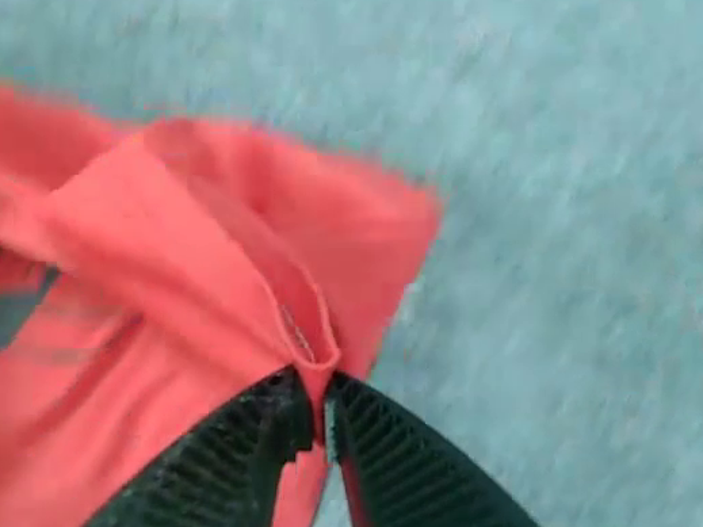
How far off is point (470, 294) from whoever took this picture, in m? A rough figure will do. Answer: Depth: 0.30 meters.
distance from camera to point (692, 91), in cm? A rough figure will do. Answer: Around 31 centimeters.
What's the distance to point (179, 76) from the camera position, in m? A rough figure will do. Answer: It's roughly 0.28 meters from the lens.
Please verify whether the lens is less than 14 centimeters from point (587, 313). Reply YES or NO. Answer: NO.
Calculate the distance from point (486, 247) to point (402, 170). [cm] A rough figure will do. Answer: Roughly 6 centimeters in a straight line.
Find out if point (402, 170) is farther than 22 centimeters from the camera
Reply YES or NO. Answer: YES.
